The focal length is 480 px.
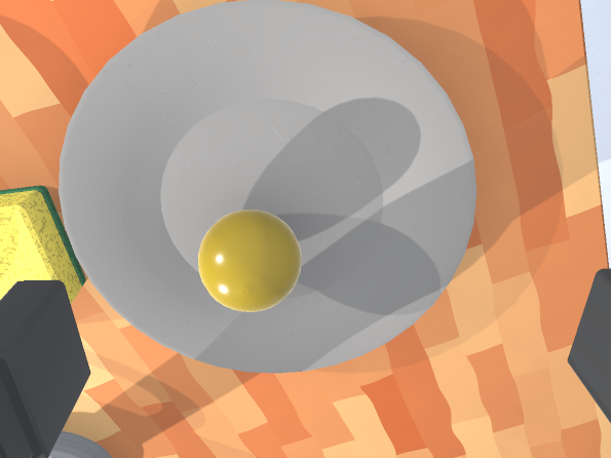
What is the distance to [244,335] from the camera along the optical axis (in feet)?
1.041

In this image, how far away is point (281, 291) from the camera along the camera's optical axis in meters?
0.250

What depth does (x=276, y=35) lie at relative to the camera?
22.4 cm

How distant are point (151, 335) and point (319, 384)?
131mm

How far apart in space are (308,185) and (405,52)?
9.0 centimetres

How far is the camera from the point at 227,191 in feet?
0.908

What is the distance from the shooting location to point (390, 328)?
30.8 centimetres

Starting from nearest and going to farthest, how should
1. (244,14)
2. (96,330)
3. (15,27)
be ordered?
(244,14), (15,27), (96,330)

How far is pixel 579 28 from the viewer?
0.790ft

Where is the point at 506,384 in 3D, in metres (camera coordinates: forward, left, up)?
(0.364, -0.154, -0.119)

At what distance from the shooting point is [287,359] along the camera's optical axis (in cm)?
32.0

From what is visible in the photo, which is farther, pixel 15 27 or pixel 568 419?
pixel 568 419

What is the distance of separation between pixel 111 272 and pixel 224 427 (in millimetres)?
170

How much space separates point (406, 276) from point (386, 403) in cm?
12.9

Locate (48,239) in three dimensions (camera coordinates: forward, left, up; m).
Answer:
(0.272, 0.145, -0.006)

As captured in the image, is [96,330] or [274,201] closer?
[274,201]

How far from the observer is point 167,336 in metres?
0.307

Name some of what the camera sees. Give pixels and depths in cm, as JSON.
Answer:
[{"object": "plate", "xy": [283, 150], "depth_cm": 26.5}, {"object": "ball", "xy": [250, 260], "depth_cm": 23.8}]
